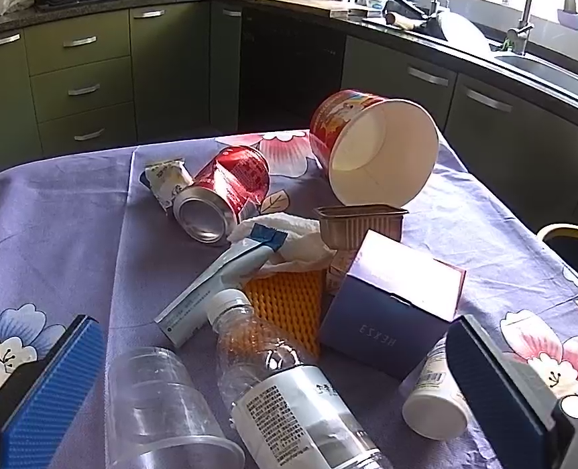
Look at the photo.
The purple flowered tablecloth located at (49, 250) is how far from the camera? 35.8 cm
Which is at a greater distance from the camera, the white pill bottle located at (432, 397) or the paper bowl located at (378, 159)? the paper bowl
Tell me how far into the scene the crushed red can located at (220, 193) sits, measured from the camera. 36.2 cm
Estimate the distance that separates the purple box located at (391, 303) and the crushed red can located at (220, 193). 18.4 cm
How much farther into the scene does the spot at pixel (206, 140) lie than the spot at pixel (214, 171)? 14.4 cm
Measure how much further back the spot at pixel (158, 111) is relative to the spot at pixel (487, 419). 174.5 cm
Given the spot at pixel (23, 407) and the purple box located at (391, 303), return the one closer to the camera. the spot at pixel (23, 407)
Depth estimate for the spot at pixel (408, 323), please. 25.7 cm
